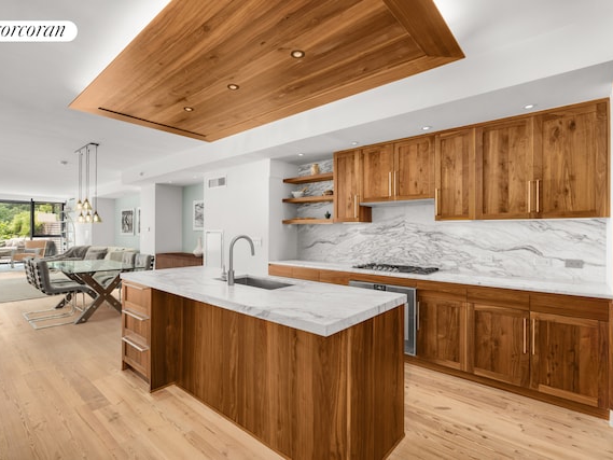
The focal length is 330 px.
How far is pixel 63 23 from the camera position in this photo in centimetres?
205

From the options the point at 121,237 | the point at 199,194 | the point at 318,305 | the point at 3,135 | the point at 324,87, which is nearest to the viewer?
the point at 318,305

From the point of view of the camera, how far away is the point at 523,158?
9.09 feet

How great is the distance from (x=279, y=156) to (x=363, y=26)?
2740mm

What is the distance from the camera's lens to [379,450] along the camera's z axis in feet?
5.82

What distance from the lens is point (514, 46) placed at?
2.27 metres

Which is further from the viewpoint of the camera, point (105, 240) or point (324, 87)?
point (105, 240)

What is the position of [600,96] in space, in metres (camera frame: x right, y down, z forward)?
(2.20, -1.00, 2.45)

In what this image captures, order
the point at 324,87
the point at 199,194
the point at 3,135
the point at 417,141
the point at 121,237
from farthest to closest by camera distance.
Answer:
the point at 121,237
the point at 199,194
the point at 3,135
the point at 417,141
the point at 324,87

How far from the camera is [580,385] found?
91.2 inches

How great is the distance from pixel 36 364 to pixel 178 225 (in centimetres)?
458

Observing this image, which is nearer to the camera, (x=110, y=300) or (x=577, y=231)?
(x=577, y=231)

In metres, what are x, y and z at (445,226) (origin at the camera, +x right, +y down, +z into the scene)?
(1.50, -0.04, 3.52)

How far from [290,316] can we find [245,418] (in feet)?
3.33

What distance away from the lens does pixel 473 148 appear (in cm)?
299

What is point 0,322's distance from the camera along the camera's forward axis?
4.47 metres

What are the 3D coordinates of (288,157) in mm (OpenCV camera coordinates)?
(-251, -986, 4444)

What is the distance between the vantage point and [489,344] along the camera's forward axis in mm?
2704

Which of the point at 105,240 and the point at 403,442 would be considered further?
the point at 105,240

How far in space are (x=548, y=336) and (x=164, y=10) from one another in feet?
10.6

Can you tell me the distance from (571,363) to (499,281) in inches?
28.4

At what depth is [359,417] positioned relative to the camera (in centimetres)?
160

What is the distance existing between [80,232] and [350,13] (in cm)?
1242
